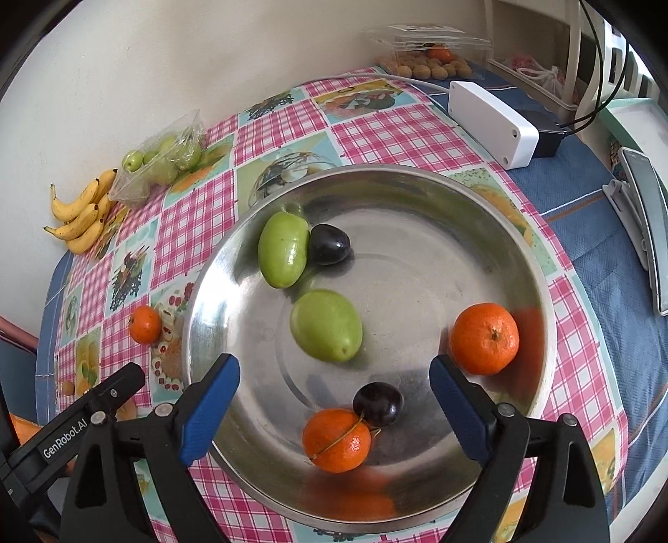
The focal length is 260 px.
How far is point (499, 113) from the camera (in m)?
0.149
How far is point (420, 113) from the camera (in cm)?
23.2
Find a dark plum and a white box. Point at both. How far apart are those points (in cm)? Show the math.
Dark plum: pixel (329, 244), depth ~ 16.8 cm
White box: pixel (493, 121), depth ~ 16.3 cm
Difference across the image ~ 19.3 cm
Depth difference = 16.8 - 16.3 = 0.5 cm
Distance = sqrt(difference across the image**2 + depth difference**2) = sqrt(19.3**2 + 0.5**2) = 19.3 cm
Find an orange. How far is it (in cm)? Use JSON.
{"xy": [484, 338], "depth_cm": 10.7}
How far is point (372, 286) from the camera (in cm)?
16.9
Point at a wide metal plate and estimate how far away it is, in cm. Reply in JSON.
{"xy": [418, 201], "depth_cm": 16.7}
